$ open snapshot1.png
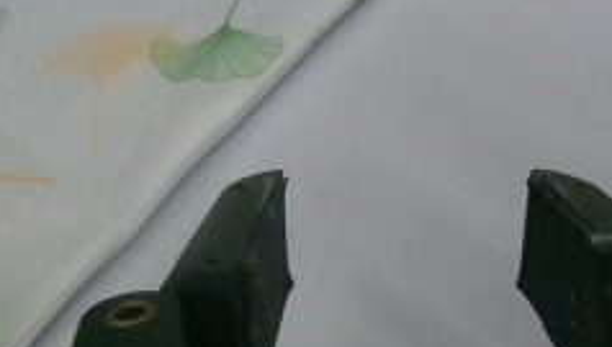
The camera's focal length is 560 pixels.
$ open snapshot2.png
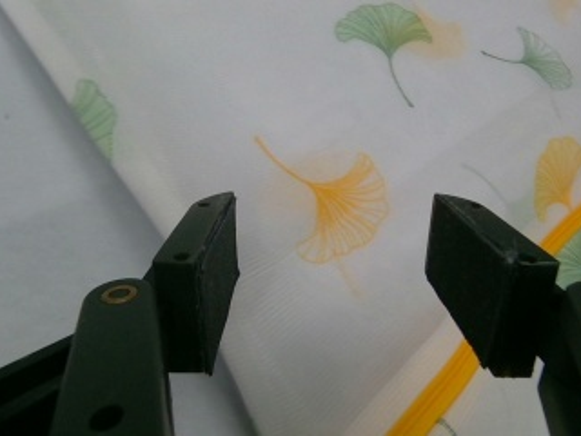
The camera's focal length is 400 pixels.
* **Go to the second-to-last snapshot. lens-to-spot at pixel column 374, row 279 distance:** 16cm.
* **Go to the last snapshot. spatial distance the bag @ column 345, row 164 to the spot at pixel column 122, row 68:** 10cm.
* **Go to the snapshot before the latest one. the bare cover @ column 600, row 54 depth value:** 18cm.
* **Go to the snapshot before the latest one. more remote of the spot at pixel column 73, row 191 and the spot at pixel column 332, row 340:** The spot at pixel column 73, row 191.
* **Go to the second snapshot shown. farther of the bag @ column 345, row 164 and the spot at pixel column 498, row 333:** The bag @ column 345, row 164.
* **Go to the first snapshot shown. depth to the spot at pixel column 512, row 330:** 15cm.
